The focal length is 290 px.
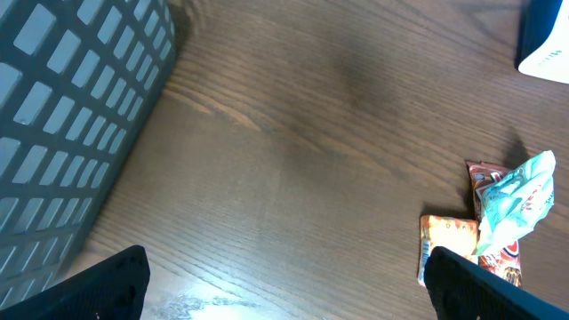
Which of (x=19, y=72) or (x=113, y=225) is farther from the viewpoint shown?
(x=113, y=225)

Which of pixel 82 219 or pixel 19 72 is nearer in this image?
pixel 19 72

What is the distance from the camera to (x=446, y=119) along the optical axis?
1.154 ft

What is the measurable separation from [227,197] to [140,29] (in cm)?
18.5

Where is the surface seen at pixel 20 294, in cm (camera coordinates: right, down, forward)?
(-21.9, 11.1, 23.6)

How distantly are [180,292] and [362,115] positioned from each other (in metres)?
0.289

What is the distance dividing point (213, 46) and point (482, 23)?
35.1 centimetres

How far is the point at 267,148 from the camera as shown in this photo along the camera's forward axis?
34.0 centimetres

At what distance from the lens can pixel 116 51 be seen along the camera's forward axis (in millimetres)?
222

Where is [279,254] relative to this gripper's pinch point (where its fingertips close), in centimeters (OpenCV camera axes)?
(-0.7, 7.1, 22.5)

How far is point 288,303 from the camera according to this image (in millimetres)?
312

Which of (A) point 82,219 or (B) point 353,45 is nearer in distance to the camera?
(A) point 82,219

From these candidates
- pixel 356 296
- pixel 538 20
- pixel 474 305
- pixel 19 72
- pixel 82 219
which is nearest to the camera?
pixel 474 305

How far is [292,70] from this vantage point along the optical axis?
35.8cm

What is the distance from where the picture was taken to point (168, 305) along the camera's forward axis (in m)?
0.309

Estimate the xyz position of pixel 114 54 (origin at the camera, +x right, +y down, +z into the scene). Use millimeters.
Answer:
(-133, -82, 221)

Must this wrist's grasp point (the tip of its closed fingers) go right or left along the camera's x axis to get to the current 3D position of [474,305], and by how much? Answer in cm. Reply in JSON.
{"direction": "right", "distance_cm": 4.8}

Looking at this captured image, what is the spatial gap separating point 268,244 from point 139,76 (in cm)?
21.6

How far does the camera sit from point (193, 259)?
318mm

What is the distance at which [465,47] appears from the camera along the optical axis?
369mm

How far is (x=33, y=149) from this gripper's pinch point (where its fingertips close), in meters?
0.187

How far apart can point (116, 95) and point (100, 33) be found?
2.39 inches

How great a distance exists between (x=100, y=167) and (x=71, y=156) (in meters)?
0.053

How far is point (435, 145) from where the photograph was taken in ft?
1.134

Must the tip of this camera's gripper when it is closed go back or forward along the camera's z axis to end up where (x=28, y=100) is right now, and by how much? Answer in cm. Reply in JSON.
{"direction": "forward", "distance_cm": 7.0}

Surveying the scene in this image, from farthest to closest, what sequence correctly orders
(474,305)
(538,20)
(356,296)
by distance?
1. (538,20)
2. (356,296)
3. (474,305)

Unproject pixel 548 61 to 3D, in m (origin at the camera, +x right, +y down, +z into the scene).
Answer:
(0.308, -0.116, 0.336)
